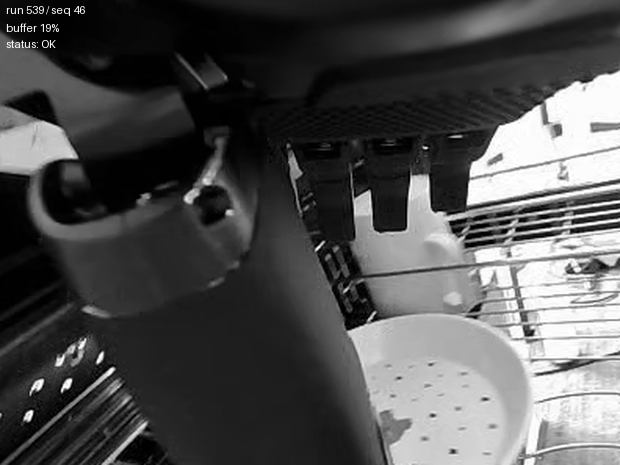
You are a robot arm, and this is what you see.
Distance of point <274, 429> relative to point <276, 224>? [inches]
1.2
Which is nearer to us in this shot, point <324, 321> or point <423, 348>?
point <324, 321>
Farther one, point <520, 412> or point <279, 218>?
point <520, 412>
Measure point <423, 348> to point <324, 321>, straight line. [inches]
12.4
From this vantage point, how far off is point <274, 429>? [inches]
2.7
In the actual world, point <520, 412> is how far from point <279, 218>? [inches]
10.3
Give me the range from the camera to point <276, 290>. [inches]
2.5
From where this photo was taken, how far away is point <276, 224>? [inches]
2.5
